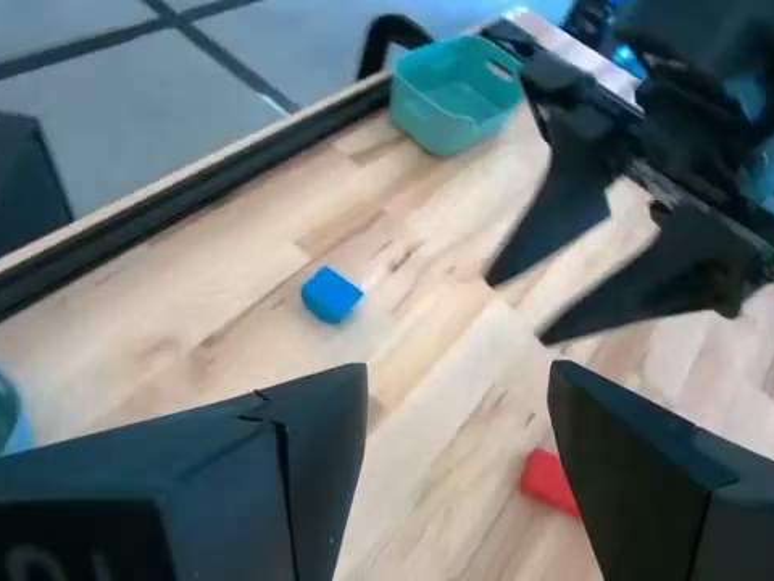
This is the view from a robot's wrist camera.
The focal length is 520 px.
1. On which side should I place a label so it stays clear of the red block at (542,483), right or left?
left
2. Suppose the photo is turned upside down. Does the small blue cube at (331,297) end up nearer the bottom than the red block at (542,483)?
yes
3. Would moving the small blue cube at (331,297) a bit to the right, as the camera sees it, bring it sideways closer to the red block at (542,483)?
yes
